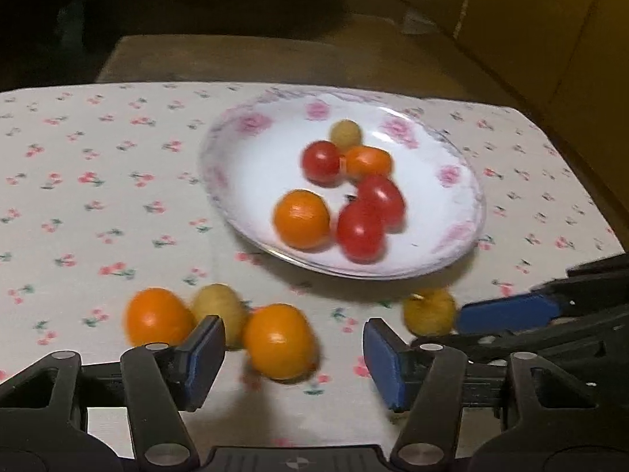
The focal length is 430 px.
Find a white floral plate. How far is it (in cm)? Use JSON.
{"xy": [251, 150], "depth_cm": 29.7}
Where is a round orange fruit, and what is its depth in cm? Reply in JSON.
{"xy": [155, 313], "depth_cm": 18.2}
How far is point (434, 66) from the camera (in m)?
1.18
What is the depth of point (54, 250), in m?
0.23
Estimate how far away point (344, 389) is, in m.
0.20
